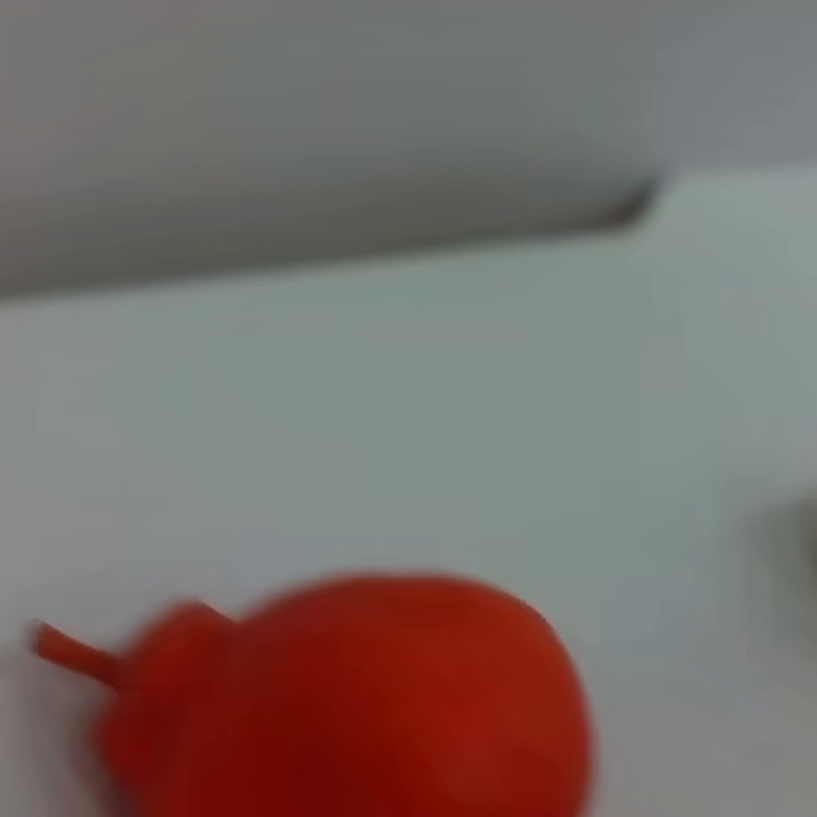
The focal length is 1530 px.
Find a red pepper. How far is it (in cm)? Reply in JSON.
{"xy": [373, 737], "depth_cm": 24.4}
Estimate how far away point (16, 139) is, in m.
0.361
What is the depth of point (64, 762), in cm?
28.3
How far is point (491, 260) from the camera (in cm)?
45.6
